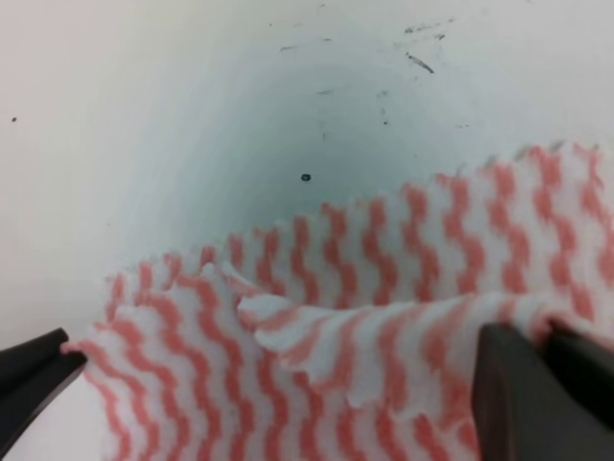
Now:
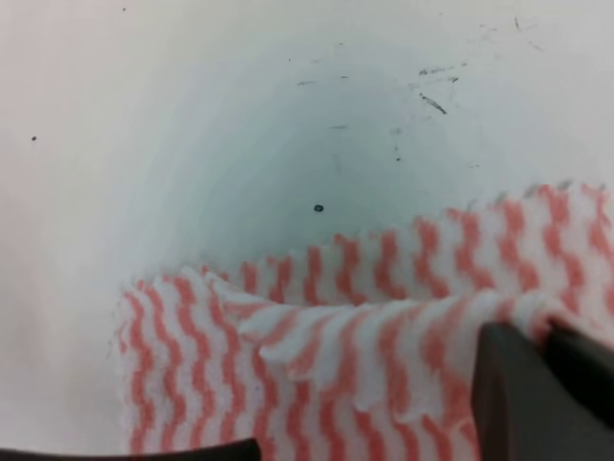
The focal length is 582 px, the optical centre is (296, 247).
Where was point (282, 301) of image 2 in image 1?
[270, 275]
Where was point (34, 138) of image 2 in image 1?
[13, 120]
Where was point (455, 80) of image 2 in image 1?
[441, 37]
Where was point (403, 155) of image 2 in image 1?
[390, 118]
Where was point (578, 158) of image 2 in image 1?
[570, 115]
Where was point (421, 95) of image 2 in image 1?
[407, 55]
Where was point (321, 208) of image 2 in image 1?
[309, 177]
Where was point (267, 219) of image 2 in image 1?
[252, 191]
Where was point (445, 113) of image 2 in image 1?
[432, 73]
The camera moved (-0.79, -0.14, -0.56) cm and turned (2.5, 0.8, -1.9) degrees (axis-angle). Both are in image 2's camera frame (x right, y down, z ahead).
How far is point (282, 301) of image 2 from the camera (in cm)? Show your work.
In image 1: (270, 275)
Lens distortion: small
With the camera's turn undone = (270, 275) rotated by (-2.5, -0.8, 1.9) degrees = (260, 300)
Parallax in x = 260 − 282 = -22 px
Pixels from centre = 260 − 296 = -36 px
Depth = (focal length × move right − pixels from centre × move ahead) ÷ parallax = (582 × (-0.79) − (-36) × (-0.56)) ÷ (-22) = (-459.78 − 20.16) ÷ (-22) = -479.94 ÷ (-22) = 21.8 cm
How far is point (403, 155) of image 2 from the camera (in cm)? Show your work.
In image 1: (390, 118)
Lens distortion: small
With the camera's turn undone = (390, 118) rotated by (-2.5, -0.8, 1.9) degrees = (385, 148)
Parallax in x = 385 − 403 = -18 px
Pixels from centre = 385 − 296 = 89 px
Depth = (focal length × move right − pixels from centre × move ahead) ÷ parallax = (582 × (-0.79) − 89 × (-0.56)) ÷ (-18) = (-459.78 − (-49.84)) ÷ (-18) = -409.94 ÷ (-18) = 22.8 cm
